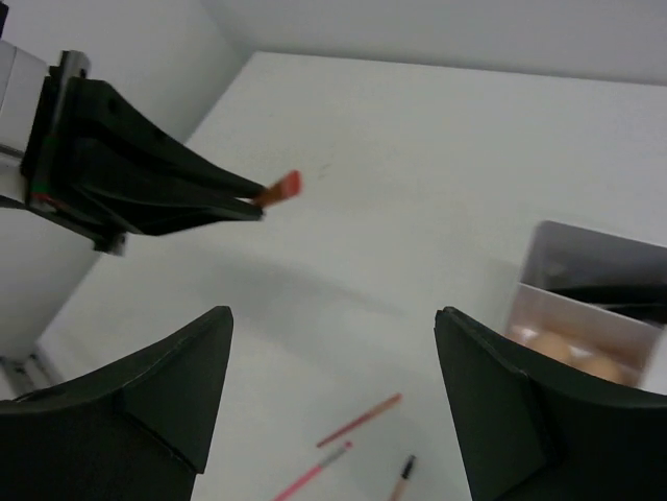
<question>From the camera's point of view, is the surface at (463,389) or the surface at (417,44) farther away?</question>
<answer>The surface at (417,44)</answer>
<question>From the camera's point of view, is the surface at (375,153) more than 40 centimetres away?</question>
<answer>Yes</answer>
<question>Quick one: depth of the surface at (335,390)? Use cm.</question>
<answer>45.0 centimetres</answer>
